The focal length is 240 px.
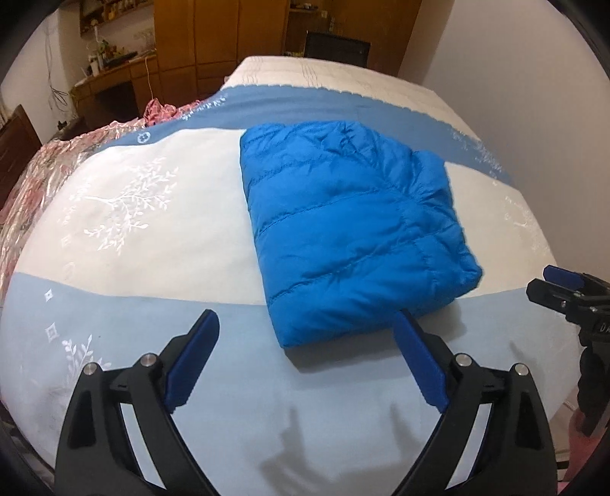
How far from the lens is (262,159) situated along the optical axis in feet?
0.899

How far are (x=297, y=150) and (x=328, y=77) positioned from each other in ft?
2.331

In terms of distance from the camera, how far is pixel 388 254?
0.199 metres

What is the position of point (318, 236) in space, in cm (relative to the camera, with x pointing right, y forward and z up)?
(1.2, 20.9, 1.4)

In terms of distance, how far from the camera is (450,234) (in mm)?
210

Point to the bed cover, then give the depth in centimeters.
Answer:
(133, 213), 29.4 centimeters

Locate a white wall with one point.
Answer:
(495,57)

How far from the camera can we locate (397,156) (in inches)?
10.33

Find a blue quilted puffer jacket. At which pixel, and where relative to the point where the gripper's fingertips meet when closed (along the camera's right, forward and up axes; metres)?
[343,228], offset (0.034, 0.081, 0.056)

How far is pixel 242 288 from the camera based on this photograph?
0.261 metres

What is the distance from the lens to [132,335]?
0.209 m

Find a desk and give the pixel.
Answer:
(114, 79)

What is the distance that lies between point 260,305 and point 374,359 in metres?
0.142

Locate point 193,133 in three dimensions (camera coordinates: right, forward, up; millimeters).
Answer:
(-234, 403, 245)

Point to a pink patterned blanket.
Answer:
(45, 160)

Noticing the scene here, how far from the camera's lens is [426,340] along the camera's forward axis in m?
0.084

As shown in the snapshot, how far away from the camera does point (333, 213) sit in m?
0.220

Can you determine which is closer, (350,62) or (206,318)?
(206,318)

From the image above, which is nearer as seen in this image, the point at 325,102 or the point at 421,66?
the point at 325,102

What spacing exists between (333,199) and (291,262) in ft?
0.251

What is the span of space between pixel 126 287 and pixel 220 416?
0.197 metres
